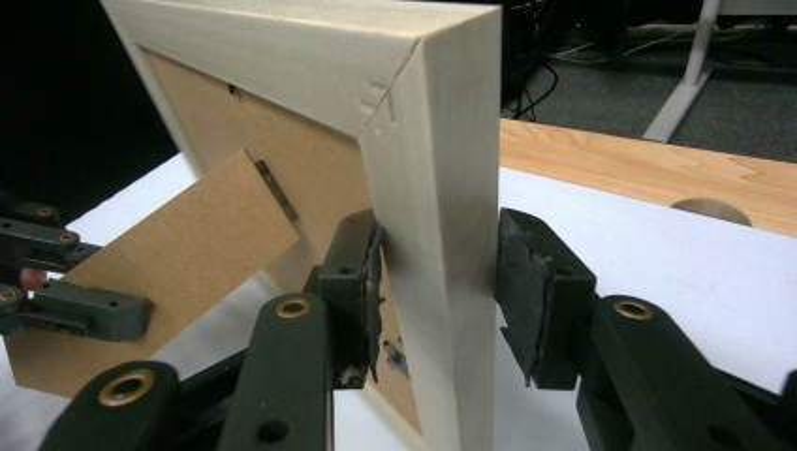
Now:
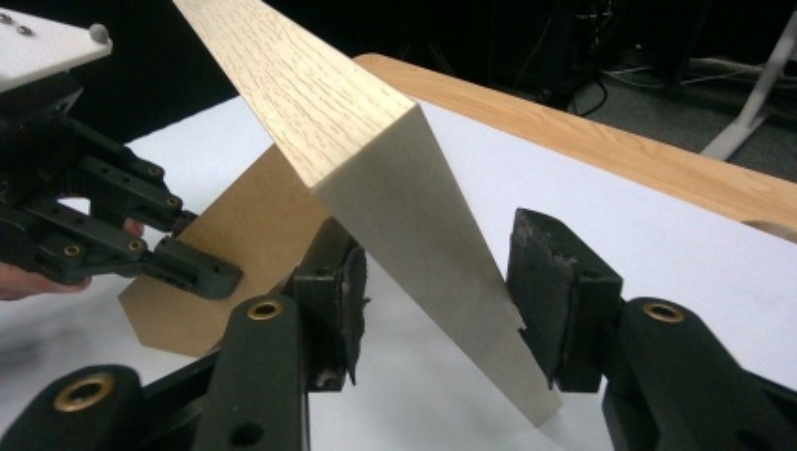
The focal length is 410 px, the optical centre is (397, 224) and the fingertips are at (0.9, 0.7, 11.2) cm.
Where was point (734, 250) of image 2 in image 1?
[665, 238]
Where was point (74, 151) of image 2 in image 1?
out of view
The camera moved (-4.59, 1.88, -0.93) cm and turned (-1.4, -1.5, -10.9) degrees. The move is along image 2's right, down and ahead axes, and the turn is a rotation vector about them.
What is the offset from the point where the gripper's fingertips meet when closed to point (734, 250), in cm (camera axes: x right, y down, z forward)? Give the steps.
Match in image 1: (665, 238)
Lens distortion: small
With the camera's turn undone = (665, 238) rotated by (1.4, 1.5, 10.9) degrees = (673, 280)
Shift in x = 673 - 734 = -61 px
Pixels from centre = 673 - 397 = 276 px
Depth = (focal length * move right - pixels from centre * move ahead) / shift = (410 * (-4.59) - 276 * (-0.93)) / (-61) = (-1881.9 - (-256.68)) / (-61) = -1625.22 / (-61) = 26.6 cm
Right of the camera ~ 22.1 cm
Down from the camera ~ 1.7 cm
Offset = (right, down, depth) - fingertips = (22.1, 1.7, 26.6) - (0.9, 0.7, 11.2) = (21.2, 1.0, 15.4) cm
Is that point where the fingertips would close? no
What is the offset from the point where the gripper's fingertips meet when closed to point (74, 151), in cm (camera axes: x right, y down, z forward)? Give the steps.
Match in image 1: out of view, so can't triangulate
Estimated depth ~ 19.9 cm
Right of the camera ~ -15.9 cm
Down from the camera ~ -3.6 cm
Offset = (right, down, depth) - fingertips = (-15.9, -3.6, 19.9) - (0.9, 0.7, 11.2) = (-16.8, -4.3, 8.7) cm
Is that point where the fingertips would close? no
